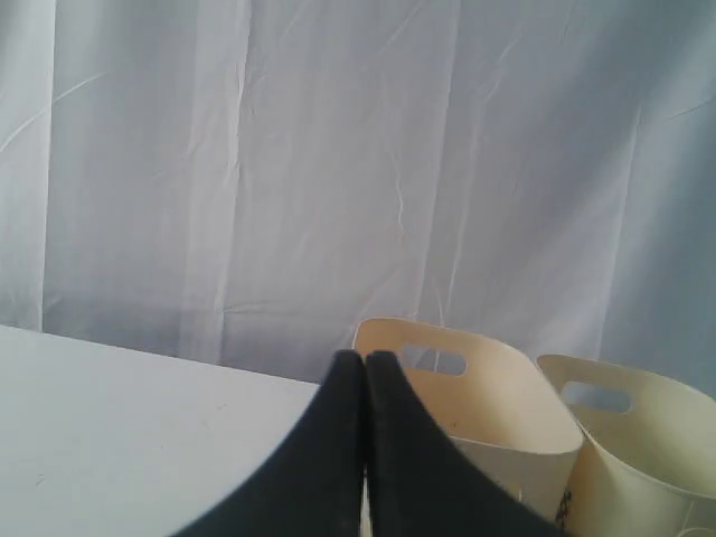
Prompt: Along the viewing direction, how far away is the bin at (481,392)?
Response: 59.6cm

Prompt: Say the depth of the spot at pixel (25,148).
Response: 77.1cm

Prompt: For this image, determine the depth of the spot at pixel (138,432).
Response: 55.4cm

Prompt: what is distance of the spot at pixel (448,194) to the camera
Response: 76.1cm

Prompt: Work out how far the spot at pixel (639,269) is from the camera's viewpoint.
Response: 76.3cm

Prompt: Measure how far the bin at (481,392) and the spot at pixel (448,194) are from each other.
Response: 28.2cm

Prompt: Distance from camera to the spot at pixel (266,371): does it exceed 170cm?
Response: No

